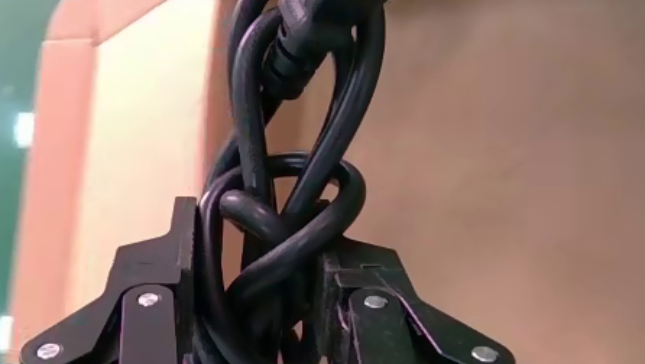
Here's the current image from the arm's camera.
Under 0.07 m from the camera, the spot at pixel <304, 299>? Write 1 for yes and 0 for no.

0

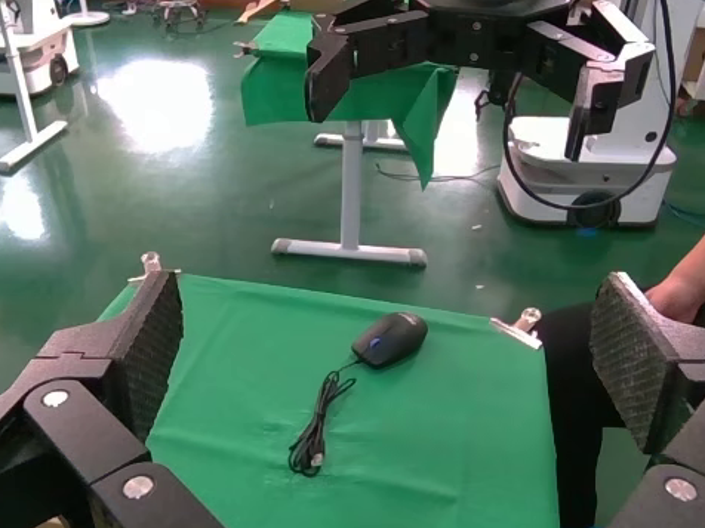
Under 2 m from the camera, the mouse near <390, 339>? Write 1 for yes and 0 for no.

1

